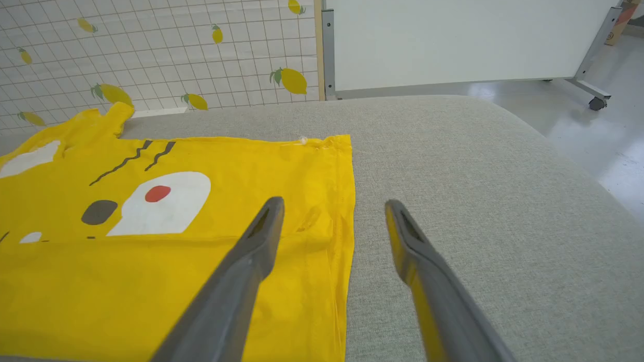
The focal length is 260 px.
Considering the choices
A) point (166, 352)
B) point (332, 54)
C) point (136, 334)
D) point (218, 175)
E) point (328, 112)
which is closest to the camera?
point (166, 352)

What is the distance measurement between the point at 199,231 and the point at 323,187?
11.4 centimetres

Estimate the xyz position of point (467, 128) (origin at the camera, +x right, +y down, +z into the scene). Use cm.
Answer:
(19.4, -7.0, 33.8)

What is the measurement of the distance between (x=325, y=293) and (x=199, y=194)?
153 mm

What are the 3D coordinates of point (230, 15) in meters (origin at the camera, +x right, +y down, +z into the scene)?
(-0.253, -0.458, 0.709)

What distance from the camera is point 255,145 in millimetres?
301

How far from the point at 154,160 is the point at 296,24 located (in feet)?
2.055

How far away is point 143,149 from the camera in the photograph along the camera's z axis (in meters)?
0.302

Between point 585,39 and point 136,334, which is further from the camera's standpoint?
point 585,39

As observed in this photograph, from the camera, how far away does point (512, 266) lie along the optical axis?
19.4cm

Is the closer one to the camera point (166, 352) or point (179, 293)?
point (166, 352)

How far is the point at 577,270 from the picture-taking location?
191 millimetres

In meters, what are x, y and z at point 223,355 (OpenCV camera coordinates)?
(-0.022, 0.038, 0.056)

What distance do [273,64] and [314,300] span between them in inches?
30.99

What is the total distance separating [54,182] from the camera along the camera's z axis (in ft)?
0.884

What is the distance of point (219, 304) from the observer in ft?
0.207

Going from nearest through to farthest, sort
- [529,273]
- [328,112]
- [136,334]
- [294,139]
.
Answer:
1. [136,334]
2. [529,273]
3. [294,139]
4. [328,112]

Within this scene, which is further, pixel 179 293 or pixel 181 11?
pixel 181 11

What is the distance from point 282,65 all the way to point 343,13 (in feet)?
0.998

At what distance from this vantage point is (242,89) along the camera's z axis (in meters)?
0.851

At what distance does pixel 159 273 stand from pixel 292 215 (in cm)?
10.8

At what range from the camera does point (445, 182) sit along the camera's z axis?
0.853ft

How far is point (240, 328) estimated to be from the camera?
0.066 metres
